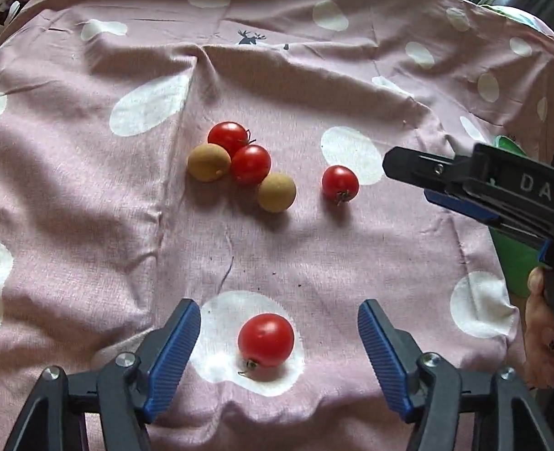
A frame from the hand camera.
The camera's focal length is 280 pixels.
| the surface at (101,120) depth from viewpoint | 17.1 centimetres. |
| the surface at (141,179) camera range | 14.2 centimetres. |
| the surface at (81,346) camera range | 10.2 centimetres. |
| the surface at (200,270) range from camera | 15.7 centimetres. |
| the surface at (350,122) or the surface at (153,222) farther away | The surface at (350,122). |
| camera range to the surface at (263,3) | 34.3 centimetres. |
